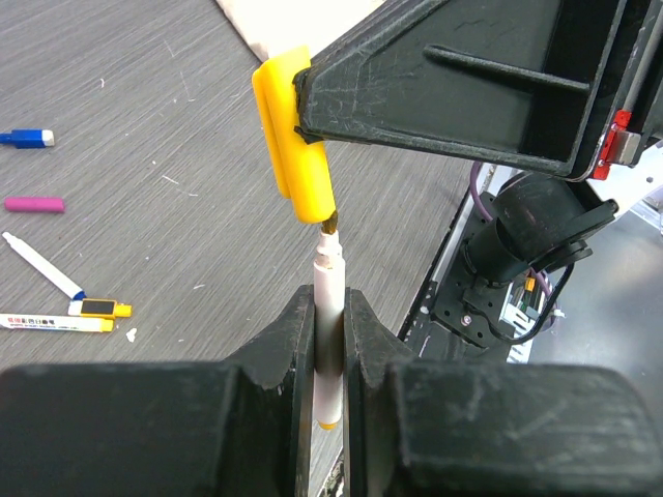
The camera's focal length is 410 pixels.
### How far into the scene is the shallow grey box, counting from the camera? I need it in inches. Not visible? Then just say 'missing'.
missing

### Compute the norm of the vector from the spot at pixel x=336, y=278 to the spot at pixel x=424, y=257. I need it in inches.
13.5

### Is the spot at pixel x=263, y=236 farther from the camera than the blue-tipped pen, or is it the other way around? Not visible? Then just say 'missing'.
spot at pixel x=263, y=236

